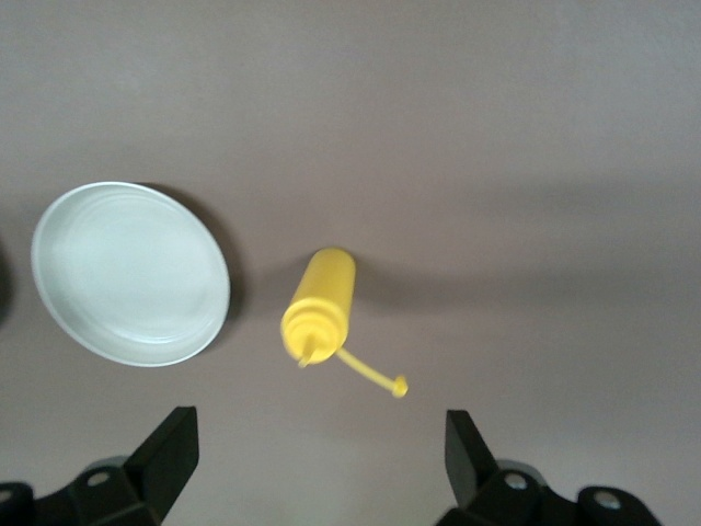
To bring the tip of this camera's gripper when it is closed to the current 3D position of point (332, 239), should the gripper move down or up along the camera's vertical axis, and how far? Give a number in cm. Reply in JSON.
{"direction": "up", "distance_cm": 8.5}

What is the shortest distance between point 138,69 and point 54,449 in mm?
480

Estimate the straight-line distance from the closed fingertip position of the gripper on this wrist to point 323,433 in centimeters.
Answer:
36.9

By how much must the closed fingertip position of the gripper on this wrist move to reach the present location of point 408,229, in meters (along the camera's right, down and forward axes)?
(0.064, -0.094, 0.250)

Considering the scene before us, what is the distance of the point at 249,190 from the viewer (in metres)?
0.411

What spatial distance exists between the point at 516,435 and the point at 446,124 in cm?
35.9

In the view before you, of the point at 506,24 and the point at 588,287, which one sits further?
the point at 588,287

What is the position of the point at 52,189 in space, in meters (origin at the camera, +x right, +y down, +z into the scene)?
(-0.303, -0.076, 0.422)

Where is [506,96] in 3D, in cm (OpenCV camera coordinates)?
(13.5, -14.8, 37.1)

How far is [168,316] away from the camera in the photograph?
45.7cm

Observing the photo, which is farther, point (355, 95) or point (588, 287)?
point (588, 287)

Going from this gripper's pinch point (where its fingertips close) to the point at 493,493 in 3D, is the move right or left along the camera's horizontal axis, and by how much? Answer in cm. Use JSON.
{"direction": "right", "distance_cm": 4.4}

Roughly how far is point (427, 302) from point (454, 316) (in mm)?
32

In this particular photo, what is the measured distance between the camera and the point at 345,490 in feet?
1.747

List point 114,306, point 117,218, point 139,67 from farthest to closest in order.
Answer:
point 114,306
point 117,218
point 139,67

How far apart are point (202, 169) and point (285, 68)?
0.123 meters

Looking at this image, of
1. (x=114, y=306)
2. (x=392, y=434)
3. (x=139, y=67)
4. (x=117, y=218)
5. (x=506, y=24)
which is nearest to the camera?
(x=506, y=24)

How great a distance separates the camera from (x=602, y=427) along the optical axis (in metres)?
0.480

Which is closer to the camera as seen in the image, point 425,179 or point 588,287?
point 425,179

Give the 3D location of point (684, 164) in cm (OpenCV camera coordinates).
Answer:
(30.1, -9.1, 38.2)

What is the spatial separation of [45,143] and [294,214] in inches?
9.85

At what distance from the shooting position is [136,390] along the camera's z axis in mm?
499

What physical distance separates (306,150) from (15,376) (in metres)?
0.445

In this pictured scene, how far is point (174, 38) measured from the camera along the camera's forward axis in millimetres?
370

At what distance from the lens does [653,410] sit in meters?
0.469

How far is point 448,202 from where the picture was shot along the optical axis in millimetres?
404

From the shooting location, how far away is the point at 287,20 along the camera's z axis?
36.0 centimetres
